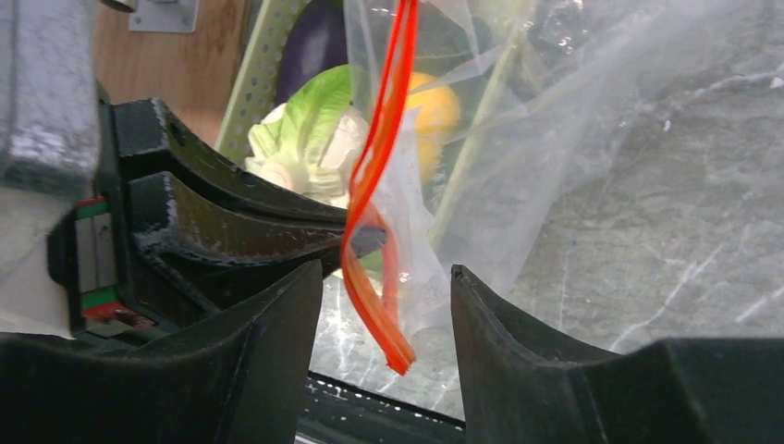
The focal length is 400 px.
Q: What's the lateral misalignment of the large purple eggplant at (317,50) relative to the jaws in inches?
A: Just about 2.5 inches left.
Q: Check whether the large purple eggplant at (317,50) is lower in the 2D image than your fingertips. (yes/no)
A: No.
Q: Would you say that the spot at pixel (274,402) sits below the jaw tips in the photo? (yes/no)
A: Yes.
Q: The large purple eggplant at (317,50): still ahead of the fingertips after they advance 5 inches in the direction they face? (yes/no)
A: Yes
